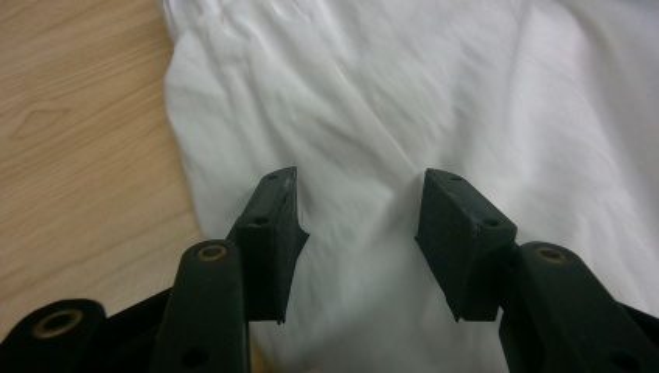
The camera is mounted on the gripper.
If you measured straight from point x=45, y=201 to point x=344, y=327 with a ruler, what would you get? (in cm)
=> 11.1 centimeters
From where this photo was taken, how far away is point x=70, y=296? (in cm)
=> 10.2 centimeters
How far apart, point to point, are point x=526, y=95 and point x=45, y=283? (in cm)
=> 17.4 centimeters
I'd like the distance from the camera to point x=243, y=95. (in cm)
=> 12.4 centimeters
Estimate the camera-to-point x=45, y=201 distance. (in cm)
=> 11.6 centimeters
